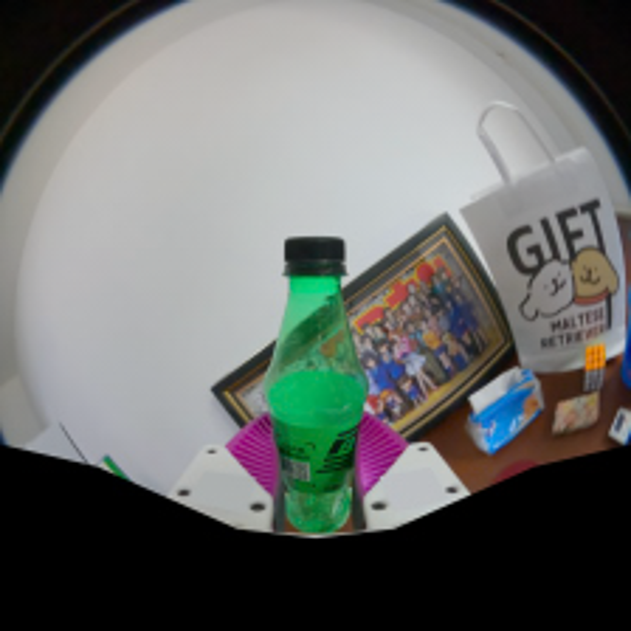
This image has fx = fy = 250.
The actual distance between the spot at pixel (339, 190) and the spot at pixel (240, 370) is close to 430 mm.
Between the spot at pixel (221, 443) and the spot at pixel (308, 192), the lens is nearest to the spot at pixel (308, 192).
The distance from the camera to the spot at pixel (159, 238) is 500 mm.
The distance from the spot at pixel (159, 238) to the spot at pixel (471, 232) is 664 mm.
Seen from the camera, the spot at pixel (142, 285) lies at a depth of 516 mm.
